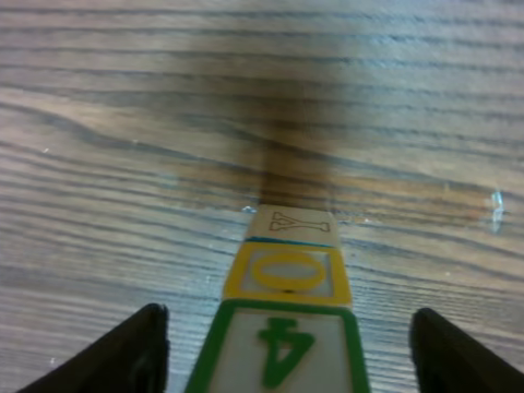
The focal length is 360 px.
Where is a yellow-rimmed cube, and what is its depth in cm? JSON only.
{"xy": [294, 273], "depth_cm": 9.0}
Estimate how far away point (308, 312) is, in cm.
7.5
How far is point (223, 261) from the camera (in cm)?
14.4
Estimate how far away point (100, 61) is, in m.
0.123
